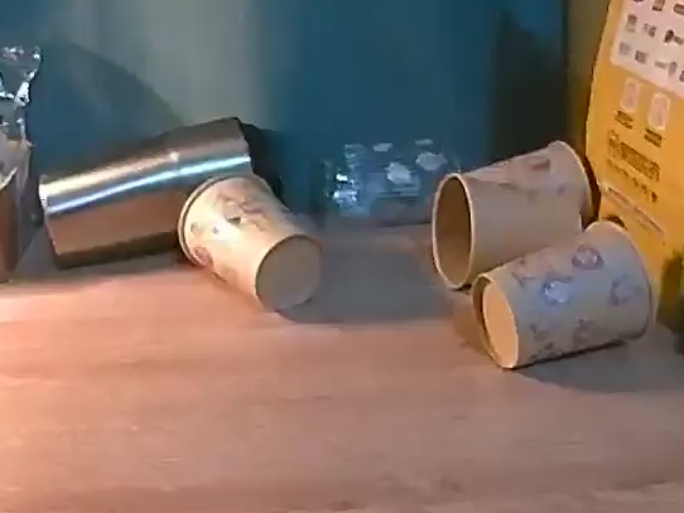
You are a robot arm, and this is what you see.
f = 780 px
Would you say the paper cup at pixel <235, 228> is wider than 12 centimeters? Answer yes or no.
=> No
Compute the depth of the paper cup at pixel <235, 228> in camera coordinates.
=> ~46.8 centimeters
